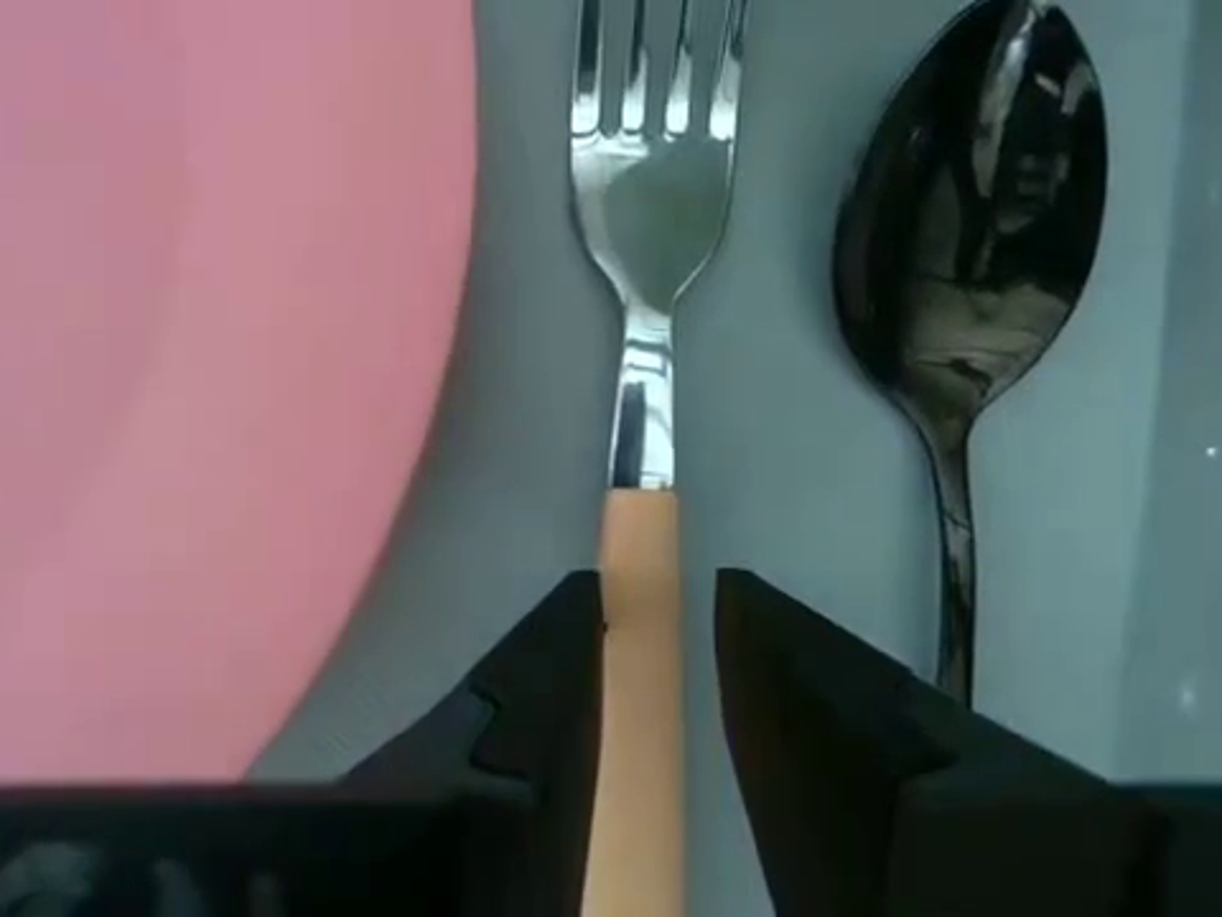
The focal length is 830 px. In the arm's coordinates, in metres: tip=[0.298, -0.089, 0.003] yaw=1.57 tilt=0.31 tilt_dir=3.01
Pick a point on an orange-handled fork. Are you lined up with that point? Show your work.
Orange-handled fork: at (645, 383)
Where the gripper would land: (667, 590)
Gap right in the picture: about -0.003 m
Gap up in the picture: about 0.029 m
Picture right, in the arm's axes = (cos(yaw), sin(yaw)) = (cos(1.57), sin(1.57)) = (0.001, 1.000)
Picture up, in the arm's axes = (-sin(yaw), cos(yaw)) = (-1.000, 0.001)
Move = gap right * picture right + gap up * picture up = -0.003 * (0.001, 1.000) + 0.029 * (-1.000, 0.001) = (-0.029, -0.003) m
Goal = tip + move = (0.298, -0.089) + (-0.029, -0.003) = (0.269, -0.092) m
Distance to move = sqrt((-0.029)^2 + (-0.003)^2) = 0.029 m
Lined up (within 0.02 m)? 0.029 >= 0.02, so no
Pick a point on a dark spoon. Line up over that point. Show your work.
Dark spoon: at (971, 230)
Where the gripper would land: (667, 590)
Gap right in the picture: about 0.043 m
Gap up in the picture: about 0.051 m
Picture right, in the arm's axes = (cos(yaw), sin(yaw)) = (cos(1.57), sin(1.57)) = (0.001, 1.000)
Picture up, in the arm's axes = (-sin(yaw), cos(yaw)) = (-1.000, 0.001)
Move = gap right * picture right + gap up * picture up = 0.043 * (0.001, 1.000) + 0.051 * (-1.000, 0.001) = (-0.051, 0.043) m
Goal = tip + move = (0.298, -0.089) + (-0.051, 0.043) = (0.247, -0.046) m
Distance to move = sqrt((-0.051)^2 + 0.043^2) = 0.067 m
Lined up already (within 0.02 m)? 0.067 >= 0.02, so no
